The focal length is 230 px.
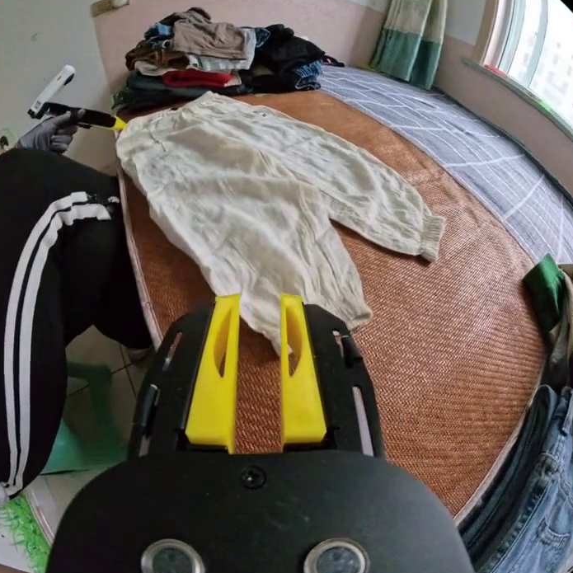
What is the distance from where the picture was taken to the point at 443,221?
0.381 meters

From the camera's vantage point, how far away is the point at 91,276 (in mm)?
286

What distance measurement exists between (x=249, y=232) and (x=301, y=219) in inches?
3.12

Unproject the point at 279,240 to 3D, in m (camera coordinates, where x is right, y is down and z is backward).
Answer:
(-0.009, -0.059, -0.295)

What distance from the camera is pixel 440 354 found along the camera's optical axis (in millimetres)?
250

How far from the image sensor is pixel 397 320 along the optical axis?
27.0 cm

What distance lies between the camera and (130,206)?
0.337 metres

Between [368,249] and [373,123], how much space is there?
1.781 ft

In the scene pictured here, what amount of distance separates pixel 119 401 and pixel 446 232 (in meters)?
1.052

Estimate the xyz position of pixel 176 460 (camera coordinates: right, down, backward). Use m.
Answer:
(-0.027, 0.042, -0.043)

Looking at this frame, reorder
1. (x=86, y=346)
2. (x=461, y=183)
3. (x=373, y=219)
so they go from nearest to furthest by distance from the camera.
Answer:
(x=373, y=219) < (x=461, y=183) < (x=86, y=346)

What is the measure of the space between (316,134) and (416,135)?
15.66 inches

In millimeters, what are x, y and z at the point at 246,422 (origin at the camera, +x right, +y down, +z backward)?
(-39, 134, -203)

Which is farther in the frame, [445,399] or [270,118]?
[270,118]

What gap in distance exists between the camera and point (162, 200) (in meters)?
0.314

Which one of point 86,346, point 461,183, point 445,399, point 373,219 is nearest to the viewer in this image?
point 445,399

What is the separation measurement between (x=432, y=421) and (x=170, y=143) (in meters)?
0.651

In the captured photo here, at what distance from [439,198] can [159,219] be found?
1.781 feet

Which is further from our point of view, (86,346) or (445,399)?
(86,346)

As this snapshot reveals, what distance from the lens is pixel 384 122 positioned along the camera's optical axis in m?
0.613

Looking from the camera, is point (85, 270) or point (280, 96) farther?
point (280, 96)

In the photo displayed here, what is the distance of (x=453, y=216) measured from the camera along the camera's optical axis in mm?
405

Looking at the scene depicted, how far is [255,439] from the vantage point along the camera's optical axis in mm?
197
